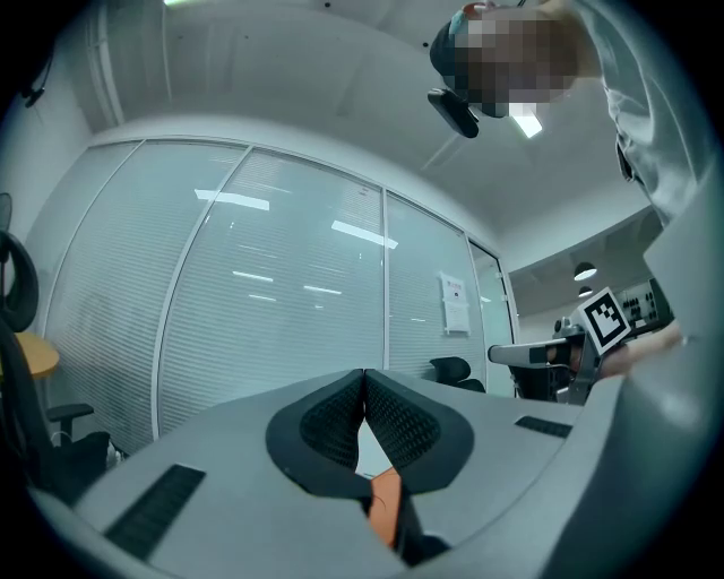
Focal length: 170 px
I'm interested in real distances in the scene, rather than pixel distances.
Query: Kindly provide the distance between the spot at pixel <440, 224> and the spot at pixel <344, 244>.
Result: ~1.23m
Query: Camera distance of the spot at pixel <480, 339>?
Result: ~1.45m
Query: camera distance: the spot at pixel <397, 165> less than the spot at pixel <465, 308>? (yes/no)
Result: No
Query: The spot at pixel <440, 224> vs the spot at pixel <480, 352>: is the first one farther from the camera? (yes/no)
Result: Yes
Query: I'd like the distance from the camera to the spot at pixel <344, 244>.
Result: ~1.07m
